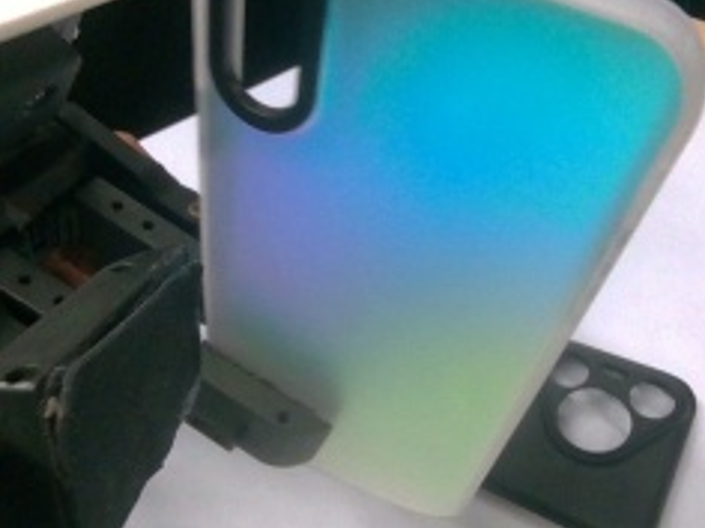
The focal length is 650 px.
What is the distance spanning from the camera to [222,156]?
0.406ft

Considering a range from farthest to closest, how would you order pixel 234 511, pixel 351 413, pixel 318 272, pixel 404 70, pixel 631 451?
pixel 234 511 > pixel 631 451 > pixel 351 413 > pixel 318 272 > pixel 404 70

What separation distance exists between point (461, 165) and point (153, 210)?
0.370 feet

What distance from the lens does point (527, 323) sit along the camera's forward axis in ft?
0.389

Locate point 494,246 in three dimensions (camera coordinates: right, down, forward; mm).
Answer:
(25, -3, 112)

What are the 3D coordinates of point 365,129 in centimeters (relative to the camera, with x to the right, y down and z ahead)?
(0.2, -2.3, 10.9)

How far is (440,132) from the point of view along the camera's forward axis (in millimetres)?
105

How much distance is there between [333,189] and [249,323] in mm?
48

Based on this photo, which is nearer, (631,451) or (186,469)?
(631,451)

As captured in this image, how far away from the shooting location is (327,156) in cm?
11.5

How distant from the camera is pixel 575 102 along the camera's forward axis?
0.313 feet

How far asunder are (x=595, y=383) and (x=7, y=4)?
23.9cm

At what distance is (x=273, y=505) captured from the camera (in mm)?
274

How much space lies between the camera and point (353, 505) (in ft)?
0.872

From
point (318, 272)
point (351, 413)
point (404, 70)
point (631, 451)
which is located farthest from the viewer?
point (631, 451)

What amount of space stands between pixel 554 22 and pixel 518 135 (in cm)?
1.8

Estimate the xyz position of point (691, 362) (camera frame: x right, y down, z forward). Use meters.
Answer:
(0.148, 0.043, 0.273)

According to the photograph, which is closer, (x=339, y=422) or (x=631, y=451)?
(x=339, y=422)

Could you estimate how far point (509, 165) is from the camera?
0.338 feet

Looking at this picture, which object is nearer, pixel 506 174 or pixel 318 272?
pixel 506 174

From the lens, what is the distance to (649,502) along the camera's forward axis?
0.228m

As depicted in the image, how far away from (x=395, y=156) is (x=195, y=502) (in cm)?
22.4

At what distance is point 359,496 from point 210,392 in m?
0.130
